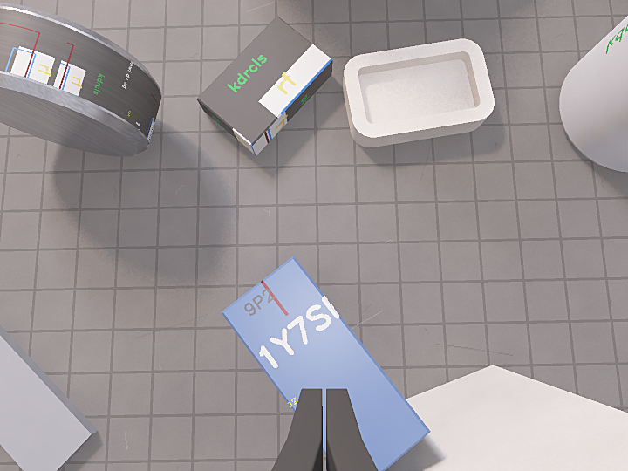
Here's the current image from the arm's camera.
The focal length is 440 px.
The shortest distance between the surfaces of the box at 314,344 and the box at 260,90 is 7.2 cm.
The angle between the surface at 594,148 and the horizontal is 90 degrees.
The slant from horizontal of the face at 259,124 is 0 degrees.
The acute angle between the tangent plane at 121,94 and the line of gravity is 24 degrees.
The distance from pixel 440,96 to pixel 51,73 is 18.9 cm.
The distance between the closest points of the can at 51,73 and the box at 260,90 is 1.8 cm.
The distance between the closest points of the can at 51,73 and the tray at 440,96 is 9.6 cm.
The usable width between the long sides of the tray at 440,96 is 3.3 cm.
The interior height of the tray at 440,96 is 0.8 cm.
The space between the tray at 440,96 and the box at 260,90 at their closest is 0.8 cm.
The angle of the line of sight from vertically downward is 9 degrees.
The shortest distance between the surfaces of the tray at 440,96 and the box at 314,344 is 8.0 cm.
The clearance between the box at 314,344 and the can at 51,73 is 9.6 cm.
